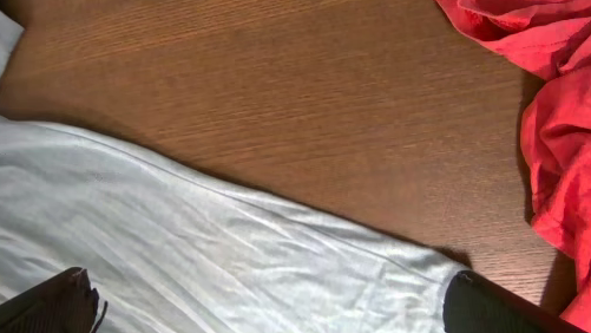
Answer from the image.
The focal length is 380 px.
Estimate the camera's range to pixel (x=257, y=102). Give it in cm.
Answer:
27.6 centimetres
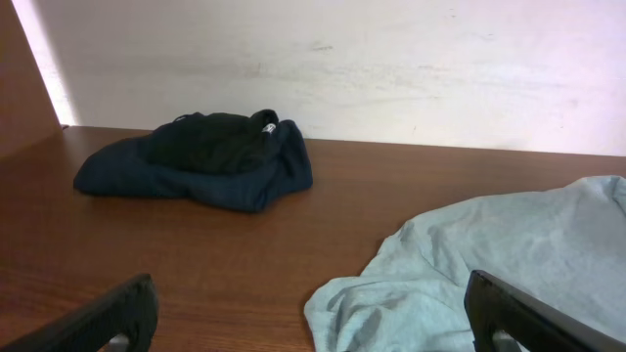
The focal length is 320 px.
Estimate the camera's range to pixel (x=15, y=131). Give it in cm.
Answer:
55.2 centimetres
